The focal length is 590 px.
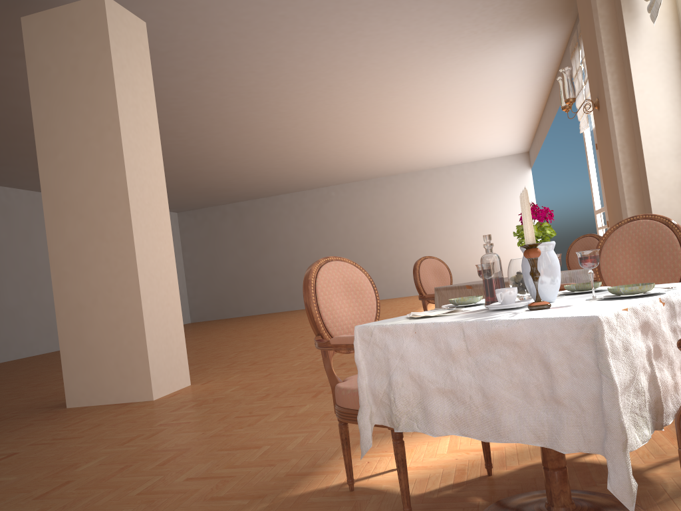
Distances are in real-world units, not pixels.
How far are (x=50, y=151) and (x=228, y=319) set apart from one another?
15.2 metres

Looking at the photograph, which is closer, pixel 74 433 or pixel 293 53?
pixel 74 433

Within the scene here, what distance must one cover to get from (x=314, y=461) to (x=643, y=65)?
357 cm

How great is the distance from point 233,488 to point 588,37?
431 centimetres

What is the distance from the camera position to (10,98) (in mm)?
8383

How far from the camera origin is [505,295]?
1683 millimetres

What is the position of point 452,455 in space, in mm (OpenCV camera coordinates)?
(491, 843, 2582)

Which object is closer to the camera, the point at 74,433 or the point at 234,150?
the point at 74,433

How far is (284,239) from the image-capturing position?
66.6ft

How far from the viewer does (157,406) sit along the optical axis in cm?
478

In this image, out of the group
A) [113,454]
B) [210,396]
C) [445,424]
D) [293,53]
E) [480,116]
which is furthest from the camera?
[480,116]

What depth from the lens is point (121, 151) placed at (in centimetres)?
519

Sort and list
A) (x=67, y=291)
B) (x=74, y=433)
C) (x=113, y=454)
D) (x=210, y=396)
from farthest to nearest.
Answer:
1. (x=67, y=291)
2. (x=210, y=396)
3. (x=74, y=433)
4. (x=113, y=454)

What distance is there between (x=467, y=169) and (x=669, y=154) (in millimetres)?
14876

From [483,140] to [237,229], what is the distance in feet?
30.3

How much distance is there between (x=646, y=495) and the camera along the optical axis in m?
1.92

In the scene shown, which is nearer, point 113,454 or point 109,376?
point 113,454

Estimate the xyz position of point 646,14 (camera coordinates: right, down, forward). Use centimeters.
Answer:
(218, -176, 420)

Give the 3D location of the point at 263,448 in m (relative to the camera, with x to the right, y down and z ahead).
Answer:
(-0.41, 0.98, 3.10)

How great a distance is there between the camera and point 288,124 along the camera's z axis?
459 inches

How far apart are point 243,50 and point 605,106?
4.95 metres

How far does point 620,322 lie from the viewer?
1320 millimetres

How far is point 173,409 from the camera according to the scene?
180 inches
